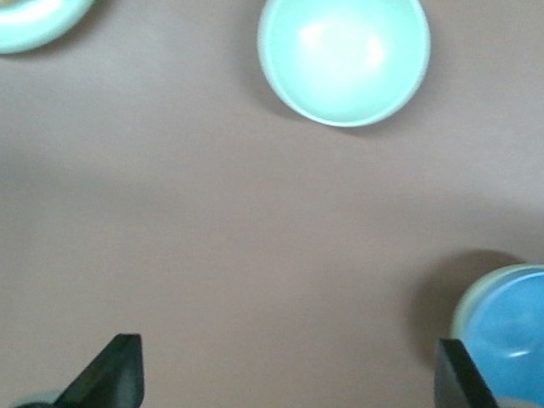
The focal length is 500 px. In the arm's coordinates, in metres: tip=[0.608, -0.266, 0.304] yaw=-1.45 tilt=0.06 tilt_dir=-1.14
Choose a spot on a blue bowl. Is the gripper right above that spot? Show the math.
Blue bowl: pixel (539, 339)
Where the gripper would land: (292, 221)
Offset right in the picture ≈ 0.229 m
Offset up in the picture ≈ -0.113 m
Picture right, in the arm's axes = (cos(yaw), sin(yaw)) = (cos(-1.45), sin(-1.45)) = (0.121, -0.993)
Picture up, in the arm's axes = (-sin(yaw), cos(yaw)) = (0.993, 0.121)
Move = offset right · picture right + offset up · picture up = 0.229 · (0.121, -0.993) + (-0.113) · (0.993, 0.121) = (-0.085, -0.241) m
Target = tip + move = (0.608, -0.266) + (-0.085, -0.241) = (0.523, -0.507) m
Length of the move = √((-0.085)² + (-0.241)²) = 0.256 m
Lined up (within 0.02 m)? 0.256 ≥ 0.02, so no
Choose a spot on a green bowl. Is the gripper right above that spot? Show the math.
Green bowl: pixel (471, 314)
Where the gripper would land: (292, 221)
Offset right in the picture ≈ 0.151 m
Offset up in the picture ≈ -0.075 m
Picture right, in the arm's axes = (cos(yaw), sin(yaw)) = (cos(-1.45), sin(-1.45)) = (0.121, -0.993)
Picture up, in the arm's axes = (-sin(yaw), cos(yaw)) = (0.993, 0.121)
Move = offset right · picture right + offset up · picture up = 0.151 · (0.121, -0.993) + (-0.075) · (0.993, 0.121) = (-0.056, -0.159) m
Target = tip + move = (0.608, -0.266) + (-0.056, -0.159) = (0.552, -0.425) m
Length of the move = √((-0.056)² + (-0.159)²) = 0.169 m
Lined up (within 0.02 m)? 0.169 ≥ 0.02, so no
